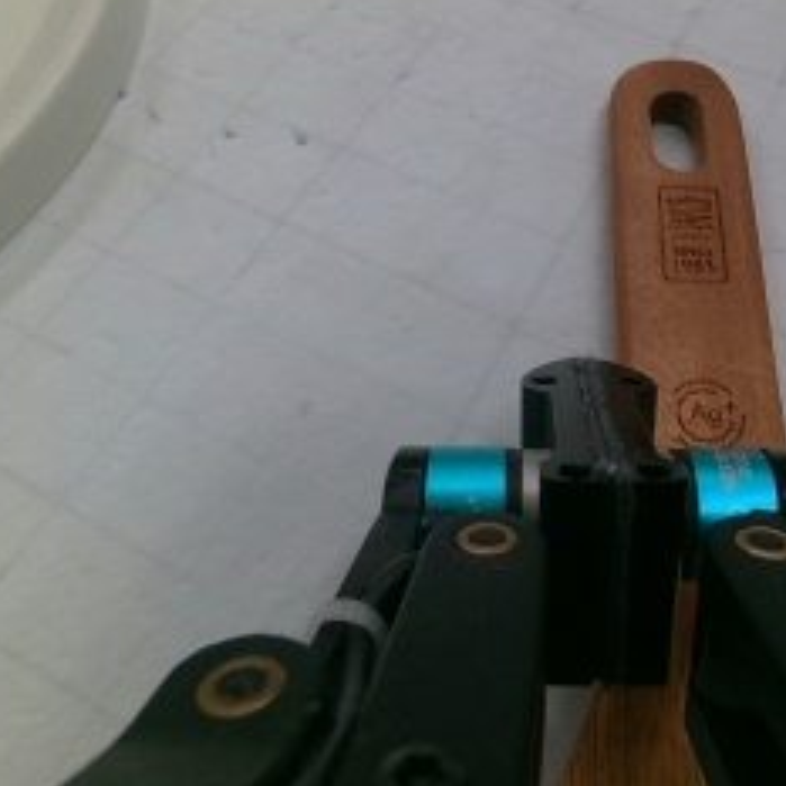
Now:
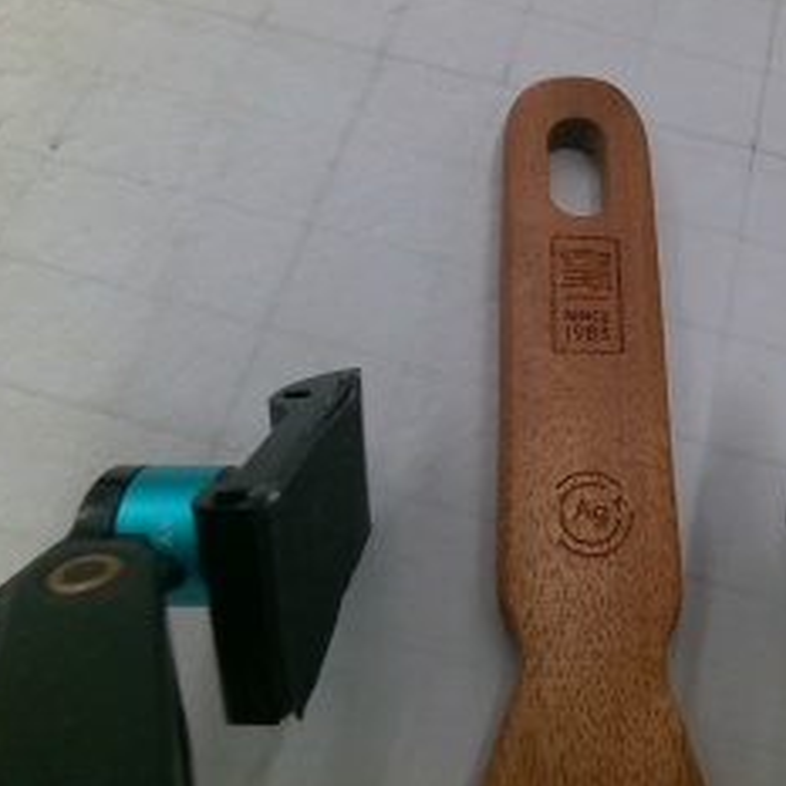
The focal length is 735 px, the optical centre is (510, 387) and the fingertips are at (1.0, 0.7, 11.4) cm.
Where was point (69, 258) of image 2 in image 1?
[404, 163]
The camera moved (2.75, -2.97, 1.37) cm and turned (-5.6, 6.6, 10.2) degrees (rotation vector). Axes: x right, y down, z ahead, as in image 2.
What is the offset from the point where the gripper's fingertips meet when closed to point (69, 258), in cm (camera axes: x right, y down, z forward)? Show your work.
Same point in image 1: (404, 163)
Lens distortion: small
Corrected for the turn = (404, 163) rotated by (5.6, -6.6, -10.2) degrees = (263, 107)
Shift in x = 263 - 69 = 194 px
Pixels from centre = 263 - 510 = -247 px
Depth = (focal length * move right - pixels from centre * move ahead) / shift = (735 * 2.75 - (-247) * 1.37) / 194 = (2021.25 - (-338.39)) / 194 = 2359.64 / 194 = 12.2 cm
Right of the camera = (x - centre x) * depth / focal length = (69 - 510) * 12.2 / 735 = -7.3 cm
Down from the camera = (y - centre y) * depth / focal length = (258 - 387) * 12.2 / 735 = -2.1 cm
Offset = (right, down, depth) - fingertips = (-7.3, -2.1, 12.2) - (1.0, 0.7, 11.4) = (-8.3, -2.8, 0.8) cm
Would the fingertips close on that exact spot? no
